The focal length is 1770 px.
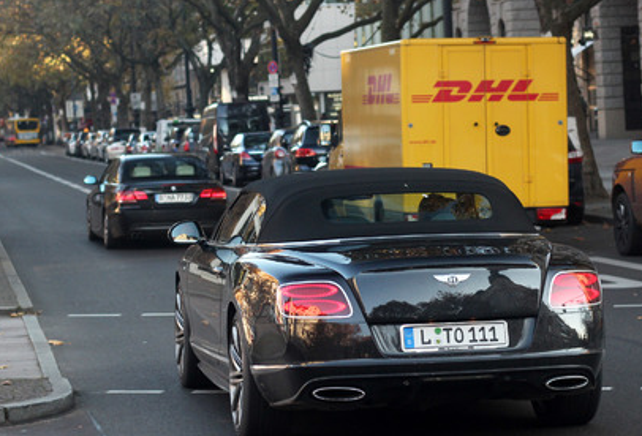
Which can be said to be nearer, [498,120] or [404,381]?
[404,381]

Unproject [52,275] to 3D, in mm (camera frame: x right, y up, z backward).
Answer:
(-3150, -679, -20823)

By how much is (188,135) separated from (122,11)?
39.3 feet

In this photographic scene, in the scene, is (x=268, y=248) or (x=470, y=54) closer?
(x=268, y=248)

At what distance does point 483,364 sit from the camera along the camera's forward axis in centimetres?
824

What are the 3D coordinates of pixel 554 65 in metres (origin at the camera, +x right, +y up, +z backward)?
(2.90, 1.89, -21.93)

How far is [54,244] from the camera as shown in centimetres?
2673

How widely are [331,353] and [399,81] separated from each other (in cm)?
1362

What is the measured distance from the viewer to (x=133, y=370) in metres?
12.1

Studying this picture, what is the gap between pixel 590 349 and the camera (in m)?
8.48

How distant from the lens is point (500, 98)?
2184 centimetres

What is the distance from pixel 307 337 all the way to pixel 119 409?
2387 millimetres

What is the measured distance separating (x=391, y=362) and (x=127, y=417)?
7.63ft

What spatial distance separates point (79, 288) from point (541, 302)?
1128 centimetres

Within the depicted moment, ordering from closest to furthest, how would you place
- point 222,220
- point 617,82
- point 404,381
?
point 404,381 < point 222,220 < point 617,82

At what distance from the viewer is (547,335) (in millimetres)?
8387

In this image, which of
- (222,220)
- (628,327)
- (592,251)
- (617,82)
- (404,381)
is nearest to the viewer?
(404,381)

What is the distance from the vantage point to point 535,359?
27.3 feet

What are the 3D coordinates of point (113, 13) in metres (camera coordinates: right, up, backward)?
(-8.79, 8.66, -74.96)

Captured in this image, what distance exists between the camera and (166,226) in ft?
81.2

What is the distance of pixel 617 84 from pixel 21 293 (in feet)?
138

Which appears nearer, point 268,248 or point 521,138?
point 268,248

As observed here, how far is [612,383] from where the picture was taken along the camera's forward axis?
34.9ft
